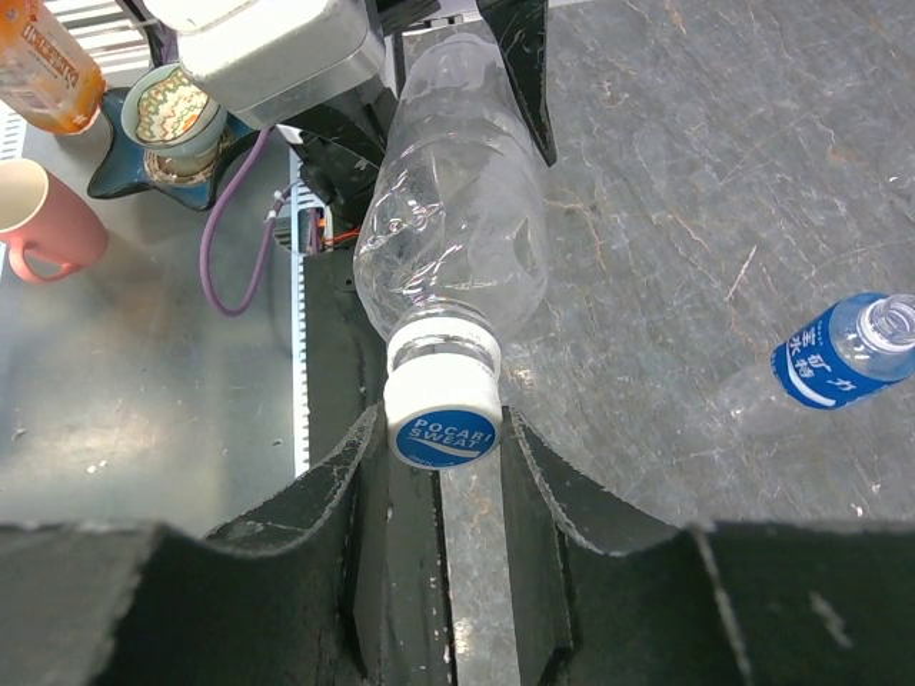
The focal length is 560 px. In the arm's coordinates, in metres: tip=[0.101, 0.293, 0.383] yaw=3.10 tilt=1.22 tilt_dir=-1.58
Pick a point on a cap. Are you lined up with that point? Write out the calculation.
Cap: at (445, 415)
Spot straight below the gripper: (447, 422)
Gap right in the picture ≈ 0.001 m
Gap up in the picture ≈ -0.003 m
Picture right, in the arm's axes = (cos(yaw), sin(yaw)) = (cos(3.10), sin(3.10)) = (-0.999, 0.042)
Picture up, in the arm's axes = (-sin(yaw), cos(yaw)) = (-0.042, -0.999)
Move = gap right · picture right + gap up · picture up = 0.001 · (-0.999, 0.042) + (-0.003) · (-0.042, -0.999) = (-0.001, 0.003) m
Goal = tip + move = (0.101, 0.293) + (-0.001, 0.003) = (0.100, 0.296) m
Length of the move = √((-0.001)² + 0.003²) = 0.003 m
Lined up (within 0.02 m)? 0.003 < 0.02, so yes
